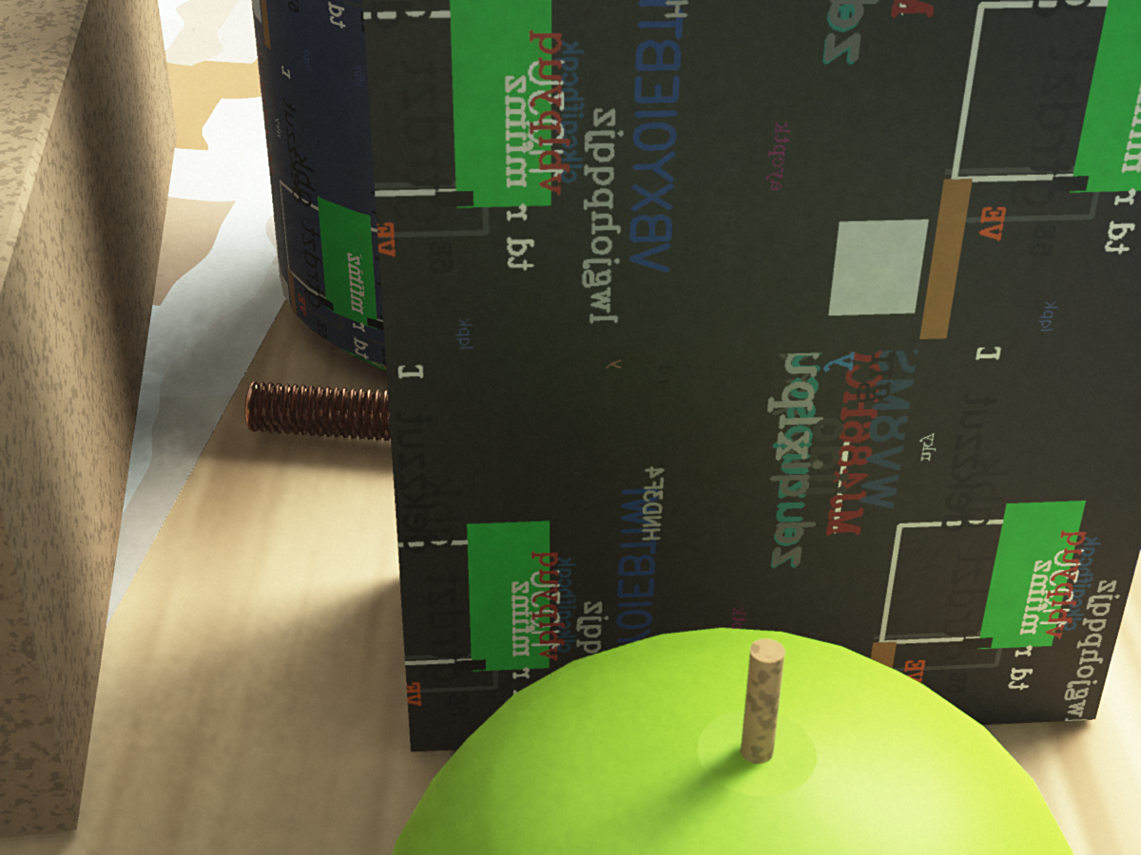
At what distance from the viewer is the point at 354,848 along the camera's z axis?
0.617ft

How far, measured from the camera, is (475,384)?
0.170 metres

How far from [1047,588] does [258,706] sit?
98 mm

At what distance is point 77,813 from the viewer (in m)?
0.190

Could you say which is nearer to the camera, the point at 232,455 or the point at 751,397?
the point at 751,397

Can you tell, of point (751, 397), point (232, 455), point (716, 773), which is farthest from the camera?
point (232, 455)

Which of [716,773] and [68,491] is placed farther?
[68,491]

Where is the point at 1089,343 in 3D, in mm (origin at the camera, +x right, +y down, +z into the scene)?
(55, -9, 173)

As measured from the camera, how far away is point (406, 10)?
0.482 ft

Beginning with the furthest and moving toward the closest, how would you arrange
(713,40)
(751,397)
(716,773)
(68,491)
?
(68,491) > (751,397) > (713,40) > (716,773)

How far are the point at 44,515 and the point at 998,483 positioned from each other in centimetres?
10.6

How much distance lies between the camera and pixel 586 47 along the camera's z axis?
0.150 meters

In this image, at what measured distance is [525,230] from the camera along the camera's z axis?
160mm

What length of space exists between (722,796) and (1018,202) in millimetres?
74

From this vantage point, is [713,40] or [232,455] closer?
[713,40]

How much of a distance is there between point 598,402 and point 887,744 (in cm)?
5.8

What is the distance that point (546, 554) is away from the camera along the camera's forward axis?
0.184 meters

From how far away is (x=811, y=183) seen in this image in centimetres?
16.0

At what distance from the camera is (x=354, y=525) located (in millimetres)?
237

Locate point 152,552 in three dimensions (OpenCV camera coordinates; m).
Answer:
(-0.059, 0.018, 0.232)

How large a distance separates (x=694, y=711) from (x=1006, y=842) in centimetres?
2.5

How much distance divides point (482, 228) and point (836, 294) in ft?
0.121

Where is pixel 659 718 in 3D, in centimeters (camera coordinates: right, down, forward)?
(0.7, 2.3, 12.6)
